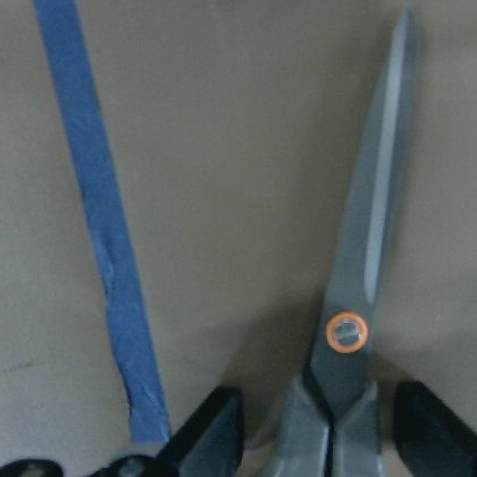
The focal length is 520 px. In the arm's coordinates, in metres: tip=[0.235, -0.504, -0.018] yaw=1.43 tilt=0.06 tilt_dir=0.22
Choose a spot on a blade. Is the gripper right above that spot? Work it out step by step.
Blade: pixel (338, 374)
Going straight down, the gripper lands at: (315, 405)
Gap right in the image ≈ 0.004 m
Gap up in the image ≈ 0.021 m
Image right, in the arm's axes = (cos(yaw), sin(yaw)) = (cos(1.43), sin(1.43)) = (0.140, 0.990)
Image up, in the arm's axes = (-sin(yaw), cos(yaw)) = (-0.990, 0.140)
Move = gap right × image right + gap up × image up = 0.004 × (0.140, 0.990) + 0.021 × (-0.990, 0.140) = (-0.020, 0.007) m
Goal = tip + move = (0.235, -0.504) + (-0.020, 0.007) = (0.215, -0.497) m
Length of the move = √((-0.020)² + 0.007²) = 0.021 m
Lined up (within 0.02 m)? 0.021 ≥ 0.02, so no
